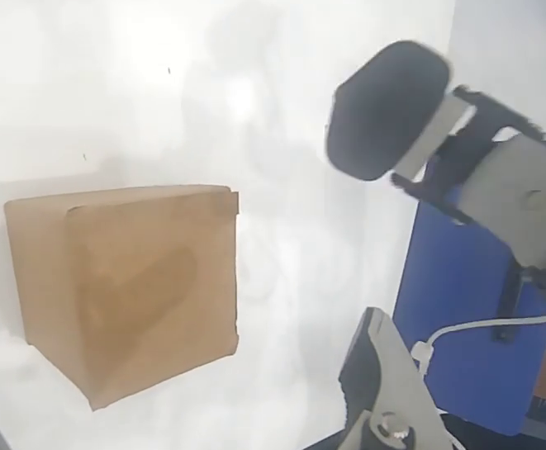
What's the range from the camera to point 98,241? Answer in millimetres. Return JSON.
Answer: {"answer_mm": 132}
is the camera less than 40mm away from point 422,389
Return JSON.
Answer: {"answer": false}
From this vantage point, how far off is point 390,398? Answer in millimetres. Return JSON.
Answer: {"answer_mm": 96}
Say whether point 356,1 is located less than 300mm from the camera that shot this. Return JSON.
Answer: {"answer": false}
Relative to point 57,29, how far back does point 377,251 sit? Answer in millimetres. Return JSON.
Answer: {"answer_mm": 308}
